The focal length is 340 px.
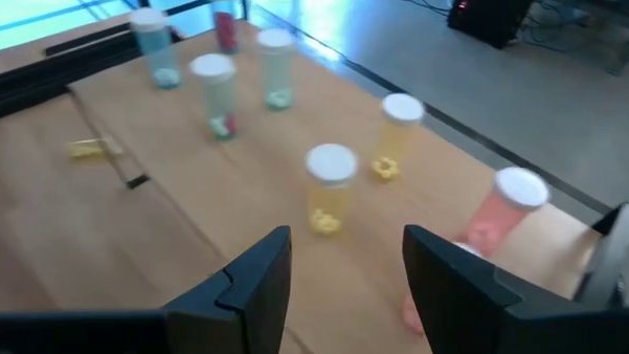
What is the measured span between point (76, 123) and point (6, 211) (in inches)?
5.97

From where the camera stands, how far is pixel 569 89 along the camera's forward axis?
7.018 ft

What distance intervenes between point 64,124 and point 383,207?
18.84 inches

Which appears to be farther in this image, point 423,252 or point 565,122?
point 565,122

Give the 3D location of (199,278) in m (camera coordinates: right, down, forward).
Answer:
(-0.118, 0.104, 0.349)

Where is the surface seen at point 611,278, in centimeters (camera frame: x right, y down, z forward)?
(15.9, 5.4, 17.6)

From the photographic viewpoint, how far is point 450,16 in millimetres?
2534

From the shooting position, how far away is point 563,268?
0.702ft

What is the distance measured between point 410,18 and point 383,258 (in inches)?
111.51

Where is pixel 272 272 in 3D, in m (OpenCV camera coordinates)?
(-0.010, 0.022, 0.078)

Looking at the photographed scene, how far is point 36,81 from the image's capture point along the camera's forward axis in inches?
20.53

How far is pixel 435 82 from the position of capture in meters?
2.106

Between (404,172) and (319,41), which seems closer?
(404,172)

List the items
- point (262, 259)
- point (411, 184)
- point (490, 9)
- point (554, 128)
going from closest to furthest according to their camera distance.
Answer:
point (262, 259), point (411, 184), point (554, 128), point (490, 9)

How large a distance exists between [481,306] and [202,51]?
1.186ft

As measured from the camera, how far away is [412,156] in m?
0.274

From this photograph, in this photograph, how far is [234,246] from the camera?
21.3 cm

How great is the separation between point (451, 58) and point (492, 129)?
2.314 feet

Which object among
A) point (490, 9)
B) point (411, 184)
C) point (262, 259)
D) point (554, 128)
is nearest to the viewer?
point (262, 259)

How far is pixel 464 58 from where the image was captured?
7.553 ft

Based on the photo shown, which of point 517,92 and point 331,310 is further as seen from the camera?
point 517,92

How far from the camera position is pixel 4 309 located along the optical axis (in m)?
0.319

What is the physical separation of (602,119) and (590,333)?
256.5 cm
